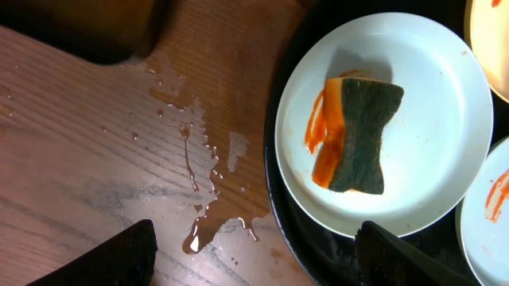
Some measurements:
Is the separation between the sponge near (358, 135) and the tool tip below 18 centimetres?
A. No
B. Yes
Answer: B. Yes
